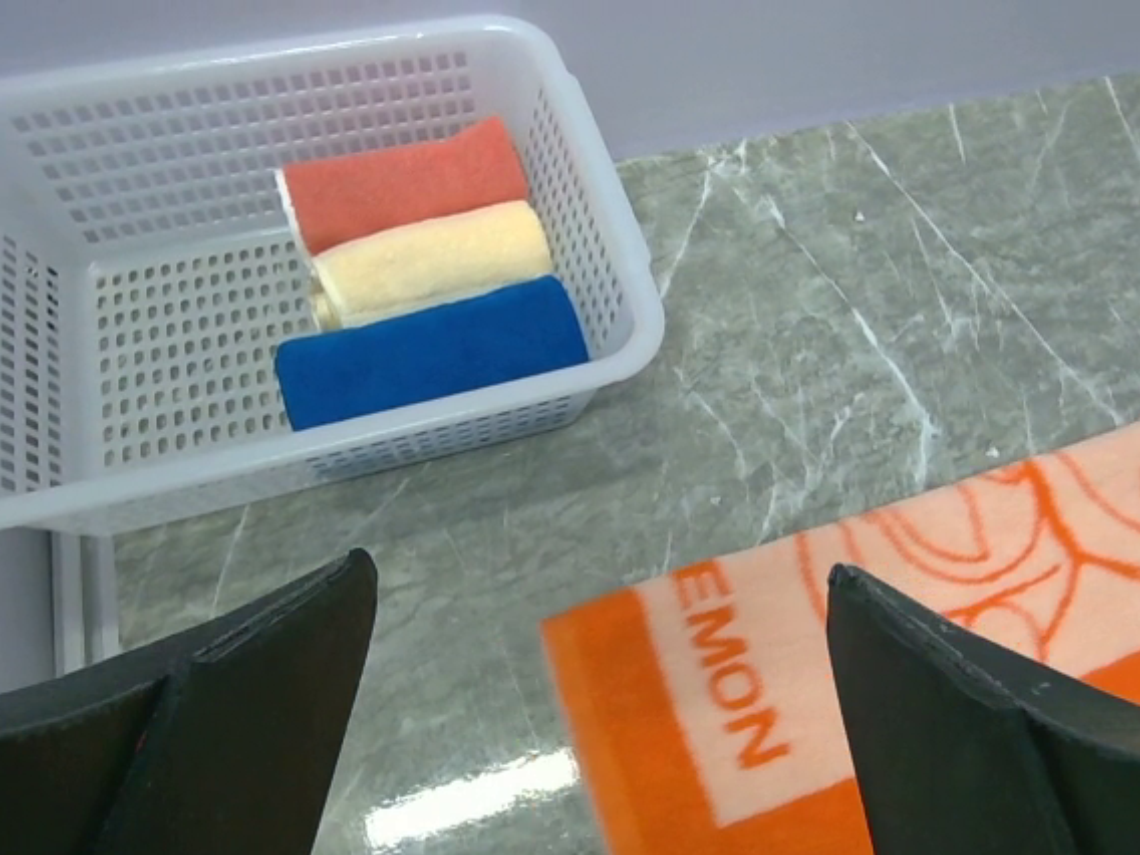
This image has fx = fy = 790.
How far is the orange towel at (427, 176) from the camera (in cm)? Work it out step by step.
Actual size ≈ 13.4 cm
Opposite edges: (288, 214), (515, 153)
Apparent size = √((515 - 288)² + (214 - 153)²) = 235 px
Depth = focal length · actual size / apparent size = 790 · 13.4 / 235 = 45.0 cm
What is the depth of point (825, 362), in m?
0.501
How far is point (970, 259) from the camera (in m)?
0.547
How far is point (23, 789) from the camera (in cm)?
6.5
